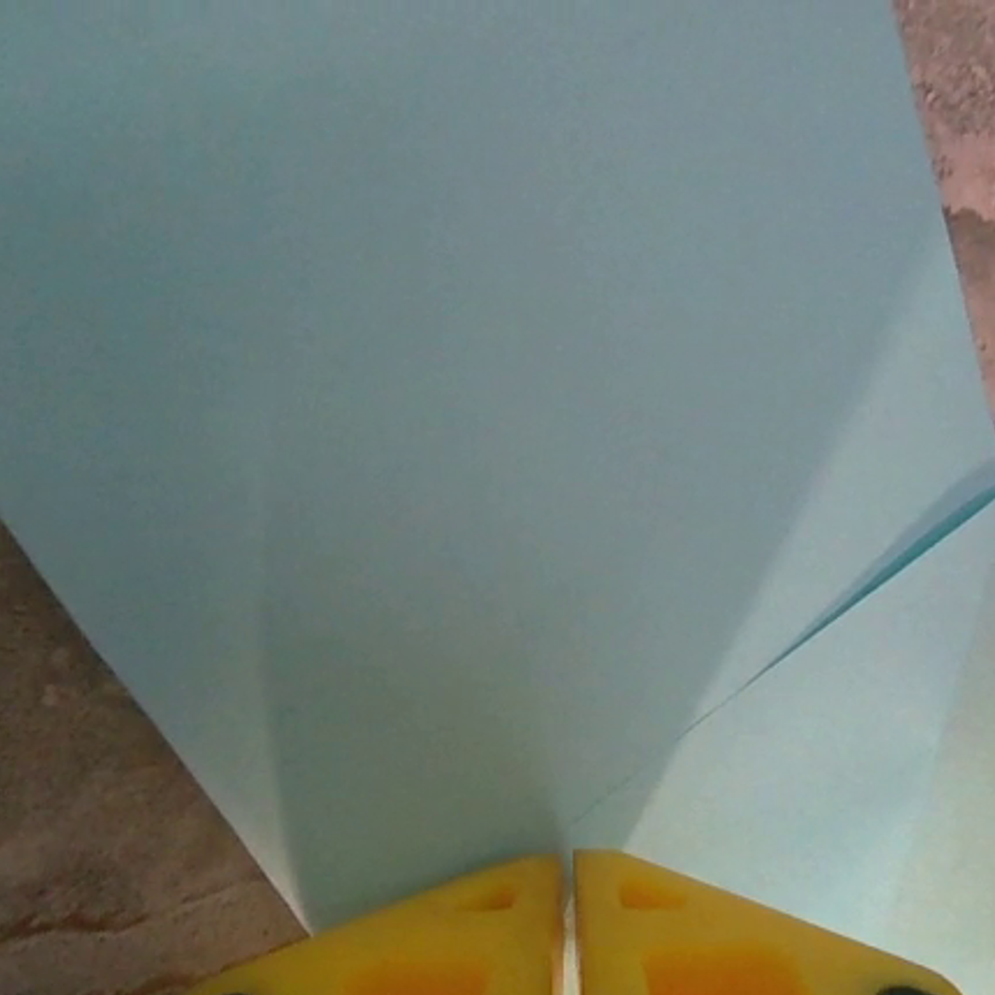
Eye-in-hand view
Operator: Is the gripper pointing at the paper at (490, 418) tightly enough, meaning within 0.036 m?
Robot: no
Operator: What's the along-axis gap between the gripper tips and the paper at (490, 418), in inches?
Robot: approx. 0.4 in
